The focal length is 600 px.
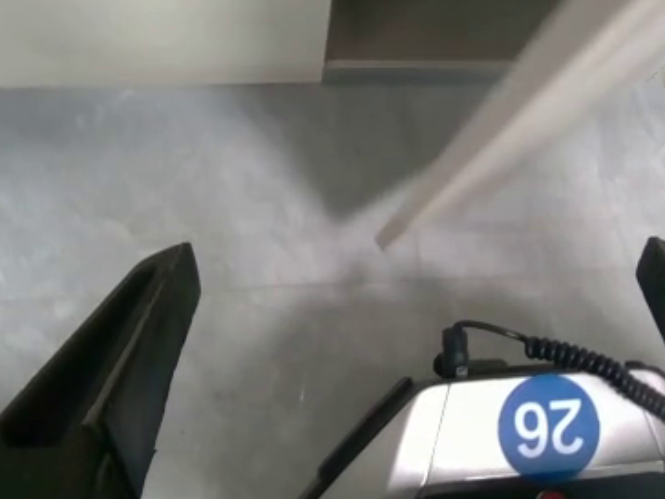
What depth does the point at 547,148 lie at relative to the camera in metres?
0.825

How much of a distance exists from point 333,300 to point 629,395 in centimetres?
37.4

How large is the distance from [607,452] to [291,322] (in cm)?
40.1

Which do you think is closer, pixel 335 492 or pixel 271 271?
pixel 335 492

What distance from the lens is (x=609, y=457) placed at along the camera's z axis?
534mm

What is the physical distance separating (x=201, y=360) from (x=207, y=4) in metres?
0.422

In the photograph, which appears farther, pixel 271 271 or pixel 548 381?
pixel 271 271

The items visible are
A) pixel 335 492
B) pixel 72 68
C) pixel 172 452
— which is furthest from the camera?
pixel 172 452

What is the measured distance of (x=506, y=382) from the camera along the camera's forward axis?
534 millimetres

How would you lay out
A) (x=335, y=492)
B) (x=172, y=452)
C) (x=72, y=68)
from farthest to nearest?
(x=172, y=452) → (x=72, y=68) → (x=335, y=492)

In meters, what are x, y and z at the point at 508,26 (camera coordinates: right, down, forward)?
(0.211, -0.266, 0.717)

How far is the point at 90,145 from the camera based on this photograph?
773 millimetres

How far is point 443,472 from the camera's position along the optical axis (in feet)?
1.701

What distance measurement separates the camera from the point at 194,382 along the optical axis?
74.8 cm

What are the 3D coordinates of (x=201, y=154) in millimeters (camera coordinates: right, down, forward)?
(-165, -119, 784)

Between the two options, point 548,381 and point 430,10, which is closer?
point 548,381

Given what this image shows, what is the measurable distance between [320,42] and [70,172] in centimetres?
37.4

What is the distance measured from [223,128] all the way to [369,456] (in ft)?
1.517

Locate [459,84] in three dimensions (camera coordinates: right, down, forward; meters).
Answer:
(0.174, -0.224, 0.823)

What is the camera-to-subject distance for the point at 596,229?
0.820 meters

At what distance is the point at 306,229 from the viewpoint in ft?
2.577

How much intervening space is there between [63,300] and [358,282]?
1.201 ft

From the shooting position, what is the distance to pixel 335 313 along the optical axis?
0.773 meters
